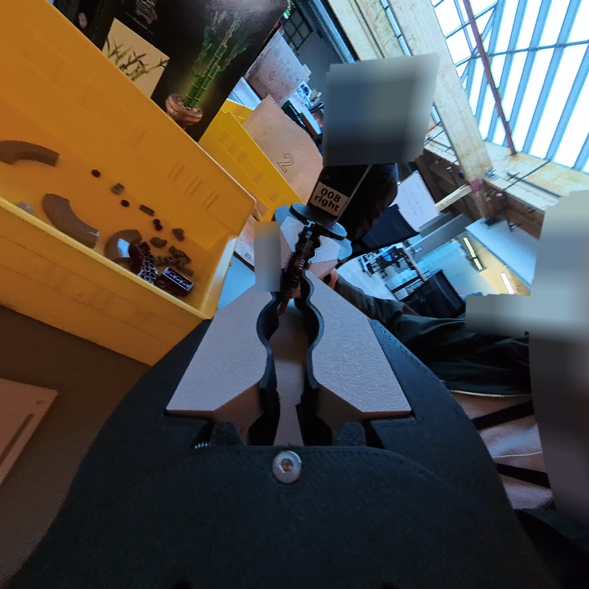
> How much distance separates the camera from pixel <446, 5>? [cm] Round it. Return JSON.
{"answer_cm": 478}
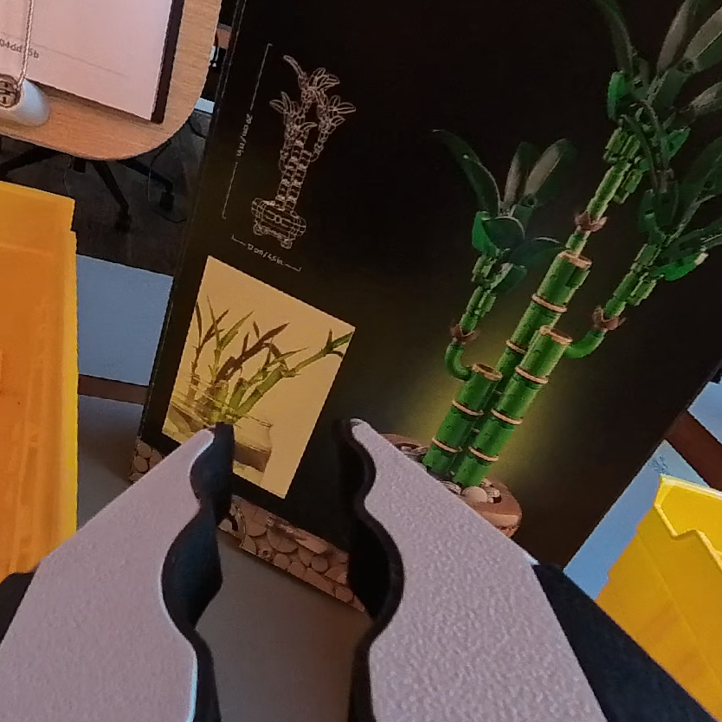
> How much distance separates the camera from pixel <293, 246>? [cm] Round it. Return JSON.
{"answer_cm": 26}
